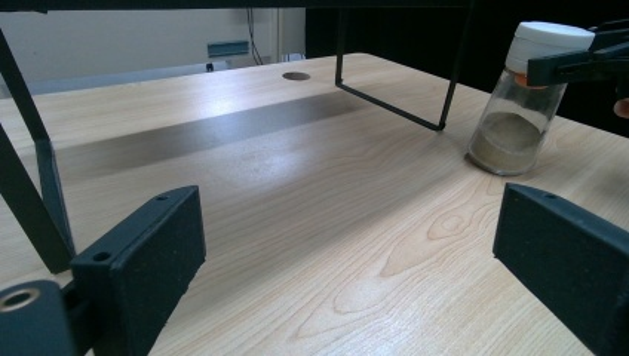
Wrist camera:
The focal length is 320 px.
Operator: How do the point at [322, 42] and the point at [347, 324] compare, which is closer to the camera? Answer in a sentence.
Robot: For the point at [322, 42] versus the point at [347, 324], closer to the camera is the point at [347, 324].
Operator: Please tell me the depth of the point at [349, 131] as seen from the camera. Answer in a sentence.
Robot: The point at [349, 131] has a depth from the camera of 382 millimeters.
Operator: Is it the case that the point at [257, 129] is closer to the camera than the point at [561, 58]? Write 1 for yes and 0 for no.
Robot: 0
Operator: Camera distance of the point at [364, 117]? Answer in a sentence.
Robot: The point at [364, 117] lies at roughly 422 millimeters from the camera.
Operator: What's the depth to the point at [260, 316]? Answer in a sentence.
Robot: Along the camera's viewing axis, the point at [260, 316] is 172 millimeters out.
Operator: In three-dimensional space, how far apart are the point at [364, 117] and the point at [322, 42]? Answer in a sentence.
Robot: The Euclidean distance from the point at [364, 117] to the point at [322, 42] measures 1239 millimeters.
